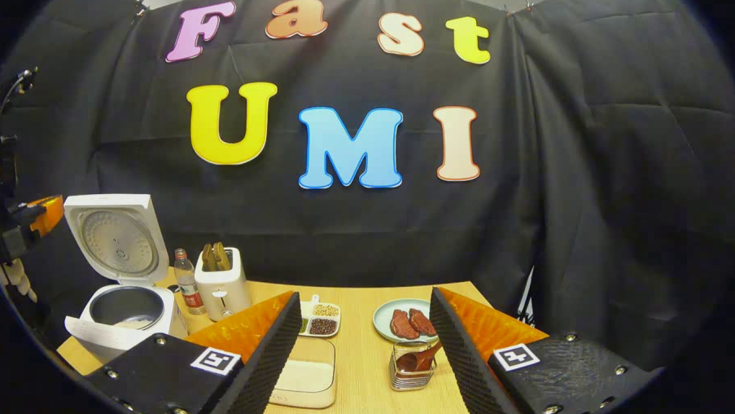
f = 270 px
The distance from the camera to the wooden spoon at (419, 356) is 383 millimetres.
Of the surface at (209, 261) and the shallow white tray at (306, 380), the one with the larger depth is the surface at (209, 261).
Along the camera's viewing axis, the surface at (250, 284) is 764 millimetres out.
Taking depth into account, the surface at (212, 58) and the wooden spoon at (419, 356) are 1124 millimetres apart.
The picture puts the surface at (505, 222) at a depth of 907 millimetres.
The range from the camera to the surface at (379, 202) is 876 millimetres.
